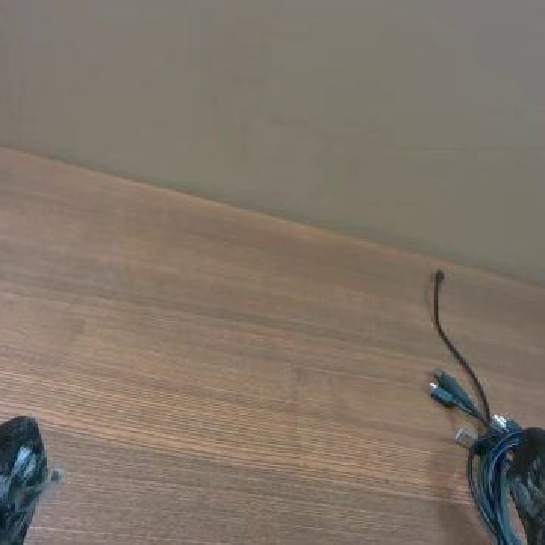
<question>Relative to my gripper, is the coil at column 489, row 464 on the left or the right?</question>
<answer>right</answer>
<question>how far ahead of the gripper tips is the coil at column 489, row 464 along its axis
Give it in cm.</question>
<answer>16.4</answer>
